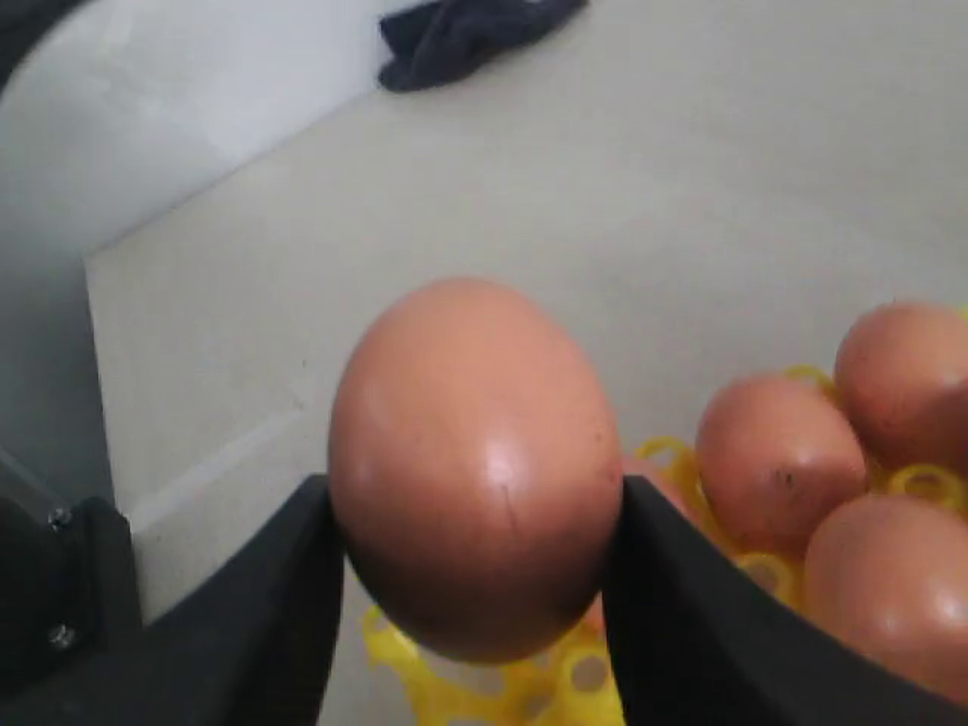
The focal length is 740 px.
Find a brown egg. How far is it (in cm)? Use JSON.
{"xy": [475, 454], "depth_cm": 9.8}
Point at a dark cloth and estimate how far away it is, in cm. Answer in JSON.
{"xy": [442, 38], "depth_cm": 67.6}
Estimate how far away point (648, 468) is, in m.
0.205
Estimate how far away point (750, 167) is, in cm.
40.8
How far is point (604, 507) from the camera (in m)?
0.104
